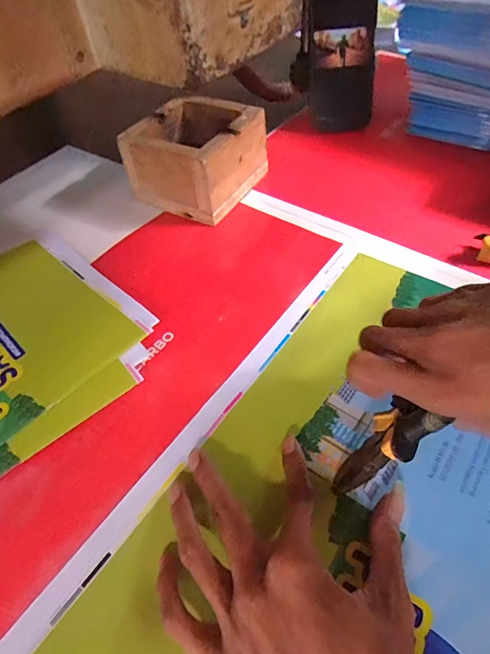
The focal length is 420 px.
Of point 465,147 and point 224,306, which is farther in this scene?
point 465,147

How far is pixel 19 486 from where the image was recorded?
11.31 inches

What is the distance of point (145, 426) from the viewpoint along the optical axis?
12.26 inches

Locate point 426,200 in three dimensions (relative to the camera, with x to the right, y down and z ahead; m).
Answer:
(0.207, -0.144, 0.474)

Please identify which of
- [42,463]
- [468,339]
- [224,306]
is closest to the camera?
[468,339]

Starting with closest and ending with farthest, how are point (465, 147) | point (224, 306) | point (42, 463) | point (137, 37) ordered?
point (137, 37), point (42, 463), point (224, 306), point (465, 147)

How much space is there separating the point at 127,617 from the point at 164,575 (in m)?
0.031

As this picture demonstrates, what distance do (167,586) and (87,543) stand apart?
0.067 meters

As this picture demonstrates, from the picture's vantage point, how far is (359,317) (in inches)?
14.50

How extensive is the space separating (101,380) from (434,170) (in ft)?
1.484

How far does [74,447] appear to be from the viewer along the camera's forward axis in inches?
11.84

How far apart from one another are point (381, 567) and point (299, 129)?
0.544 m

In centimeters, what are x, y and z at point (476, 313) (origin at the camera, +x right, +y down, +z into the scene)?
(11.4, -0.7, 20.5)

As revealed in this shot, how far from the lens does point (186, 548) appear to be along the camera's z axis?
236 millimetres

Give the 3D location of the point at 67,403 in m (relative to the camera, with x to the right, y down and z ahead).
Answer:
(-0.136, 0.059, 0.318)

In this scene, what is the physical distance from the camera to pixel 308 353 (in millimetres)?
349

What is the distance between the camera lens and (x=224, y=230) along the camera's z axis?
462 millimetres

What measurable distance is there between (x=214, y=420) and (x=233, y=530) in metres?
0.087

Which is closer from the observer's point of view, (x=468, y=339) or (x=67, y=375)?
(x=468, y=339)

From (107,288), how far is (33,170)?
0.961ft

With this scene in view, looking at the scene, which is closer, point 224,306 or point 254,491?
point 254,491

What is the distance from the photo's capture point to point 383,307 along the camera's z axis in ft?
1.218

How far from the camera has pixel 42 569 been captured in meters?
0.259
